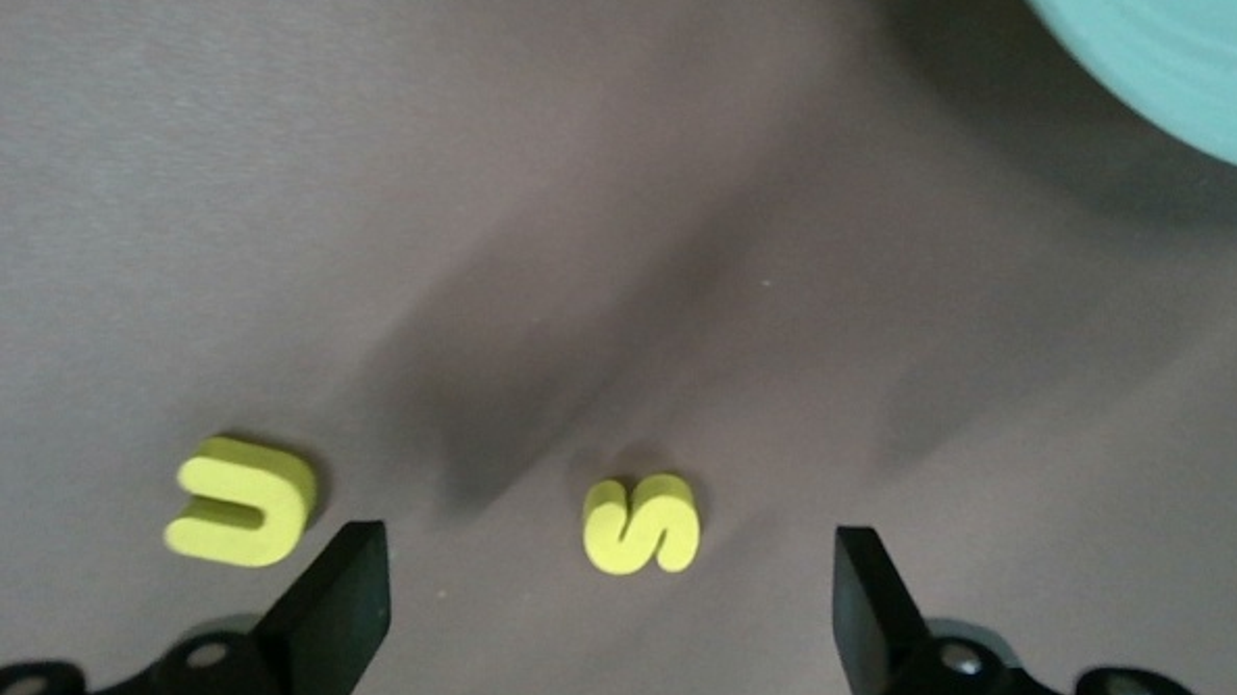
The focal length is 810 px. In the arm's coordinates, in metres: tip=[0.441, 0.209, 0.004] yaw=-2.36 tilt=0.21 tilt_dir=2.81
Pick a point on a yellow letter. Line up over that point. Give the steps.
Yellow letter: pixel (621, 537)
Going straight down, the gripper lands at: (617, 530)
Offset right in the picture ≈ 0.001 m
Offset up in the picture ≈ -0.002 m
Picture right, in the arm's axes = (cos(yaw), sin(yaw)) = (cos(-2.36), sin(-2.36)) = (-0.710, -0.704)
Picture up, in the arm's axes = (-sin(yaw), cos(yaw)) = (0.704, -0.710)
Move = offset right × picture right + offset up × picture up = 0.001 × (-0.710, -0.704) + (-0.002) × (0.704, -0.710) = (-0.002, 0.001) m
New position = tip + move = (0.441, 0.209) + (-0.002, 0.001) = (0.439, 0.210) m
Length of the move = √((-0.002)² + 0.001²) = 0.002 m
Lined up before moving (within 0.02 m)? 0.002 < 0.02, so yes
